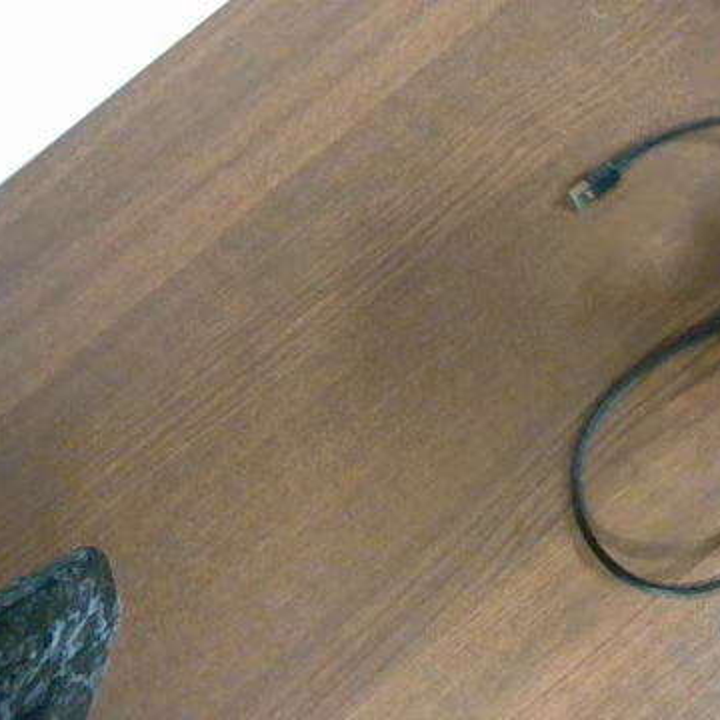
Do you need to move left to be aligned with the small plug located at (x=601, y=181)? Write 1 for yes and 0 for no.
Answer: 0
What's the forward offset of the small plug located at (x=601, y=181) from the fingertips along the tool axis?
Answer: 334 mm
